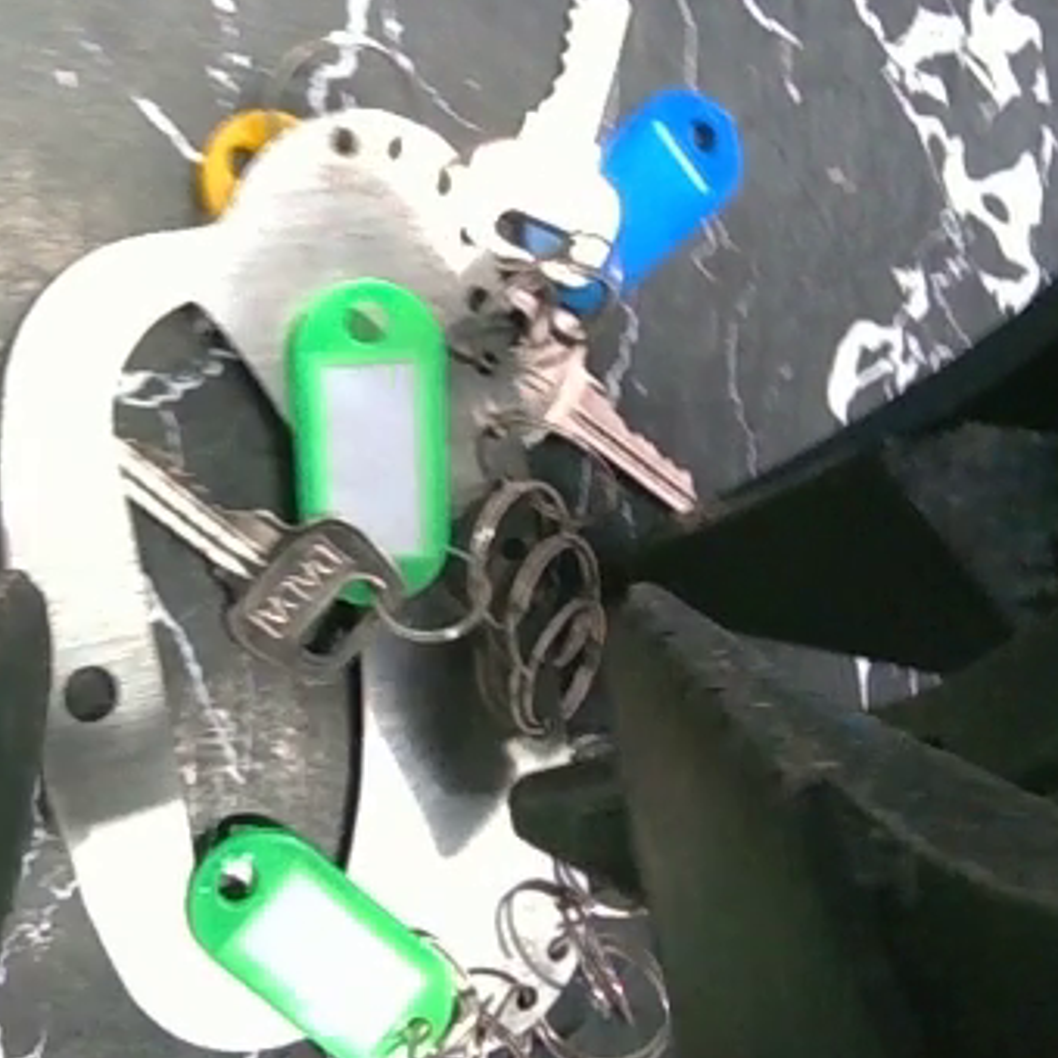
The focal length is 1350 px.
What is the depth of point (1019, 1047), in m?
0.060
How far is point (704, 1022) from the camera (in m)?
0.111
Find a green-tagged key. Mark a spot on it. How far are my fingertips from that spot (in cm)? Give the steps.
Where the fingertips would meet: pixel (324, 612), depth ≈ 14.9 cm
Green-tagged key: pixel (290, 928), depth ≈ 20.0 cm
Ahead = object depth − fingertip depth = 20.0 − 14.9 = 5.1 cm
Right of the fingertips ≈ -0.6 cm
Down from the fingertips ≈ 5.3 cm
Distance = √(ahead² + right² + down²) = √(5.1² + (-0.6)² + 5.3²) = 7.4 cm
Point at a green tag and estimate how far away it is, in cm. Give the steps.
Location: (365, 337)
Edge pixels: (370, 281), (370, 539)
Size in pixels = 539 − 281 = 258 px
Real size ≈ 3.8 cm
Depth = focal length × real size / size in pixels = 1350 × 3.8 / 258 = 19.9 cm
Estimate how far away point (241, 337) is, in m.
0.199
